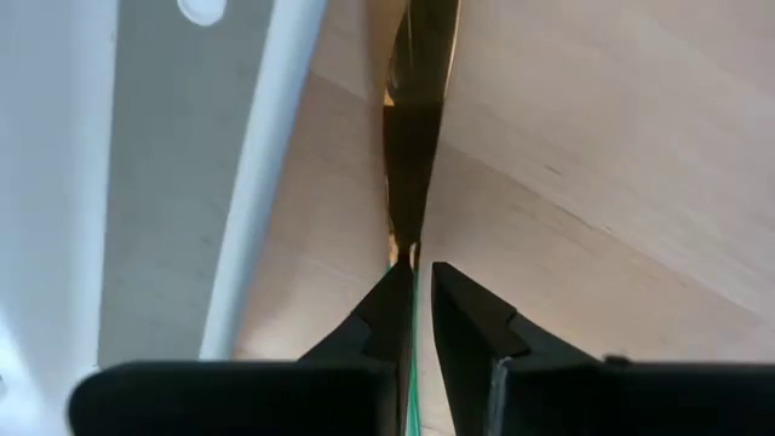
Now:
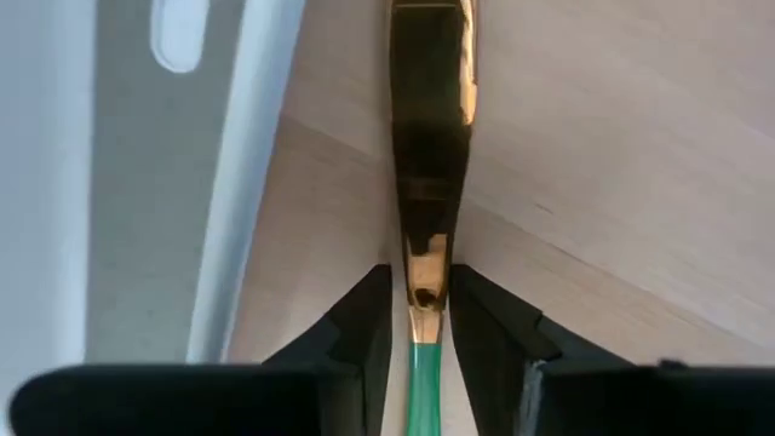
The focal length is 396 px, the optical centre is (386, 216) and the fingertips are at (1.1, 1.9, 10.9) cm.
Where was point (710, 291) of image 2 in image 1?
[710, 258]
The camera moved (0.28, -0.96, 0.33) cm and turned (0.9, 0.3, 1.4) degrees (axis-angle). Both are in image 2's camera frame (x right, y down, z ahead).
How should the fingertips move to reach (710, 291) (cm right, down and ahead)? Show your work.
Same point in image 1: (710, 258)
Lens distortion: small
Corrected for the turn = (710, 258) rotated by (-0.9, -0.3, -1.4) degrees = (708, 256)
Shift in y = 256 - 291 = -35 px
Pixels from centre = 256 - 216 = 40 px
Depth = (focal length * move down - pixels from centre * move ahead) / shift = (396 * (-0.96) - 40 * 0.33) / (-35) = (-380.16 - 13.2) / (-35) = -393.36 / (-35) = 11.2 cm
Right of the camera = (x - centre x) * depth / focal length = (710 - 386) * 11.2 / 396 = 9.2 cm
Down from the camera = (y - centre y) * depth / focal length = (291 - 216) * 11.2 / 396 = 2.1 cm
Offset = (right, down, depth) - fingertips = (9.2, 2.1, 11.2) - (1.1, 1.9, 10.9) = (8.1, 0.2, 0.3) cm
Between the fingers? no
